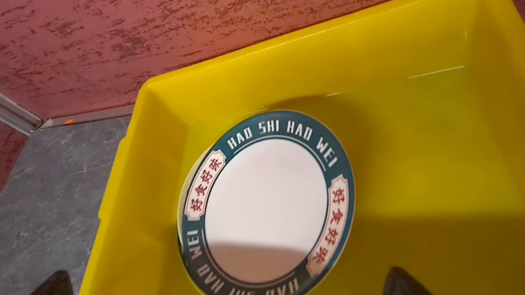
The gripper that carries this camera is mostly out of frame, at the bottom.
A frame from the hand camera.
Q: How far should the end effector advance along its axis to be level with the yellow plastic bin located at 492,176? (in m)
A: 0.148 m
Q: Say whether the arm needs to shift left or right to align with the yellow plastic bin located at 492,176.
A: right
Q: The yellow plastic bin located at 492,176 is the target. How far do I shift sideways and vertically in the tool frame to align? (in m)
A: 0.218 m to the right; 0.072 m down
